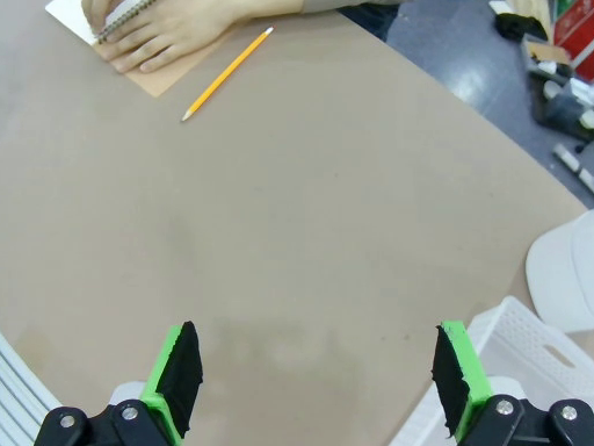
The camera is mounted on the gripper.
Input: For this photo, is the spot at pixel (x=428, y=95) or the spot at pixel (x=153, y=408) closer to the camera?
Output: the spot at pixel (x=153, y=408)
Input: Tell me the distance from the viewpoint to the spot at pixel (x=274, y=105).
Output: about 48.9 cm
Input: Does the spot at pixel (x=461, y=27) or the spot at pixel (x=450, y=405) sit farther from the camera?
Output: the spot at pixel (x=461, y=27)
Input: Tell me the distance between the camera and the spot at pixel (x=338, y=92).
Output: about 50.3 cm
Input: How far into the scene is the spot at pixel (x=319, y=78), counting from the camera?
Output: about 50.7 cm
